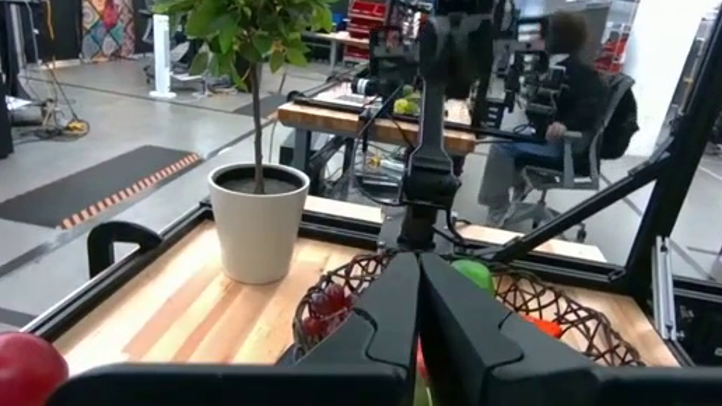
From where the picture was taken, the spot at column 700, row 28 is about 413.6 centimetres away.
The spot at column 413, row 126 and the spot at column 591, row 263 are 108.4 centimetres apart.
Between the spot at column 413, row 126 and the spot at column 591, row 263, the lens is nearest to the spot at column 591, row 263.
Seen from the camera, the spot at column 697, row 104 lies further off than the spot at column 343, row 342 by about 54.8 centimetres.
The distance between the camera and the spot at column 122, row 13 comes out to 575.5 centimetres.
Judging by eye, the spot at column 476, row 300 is 7.7 centimetres from the camera.
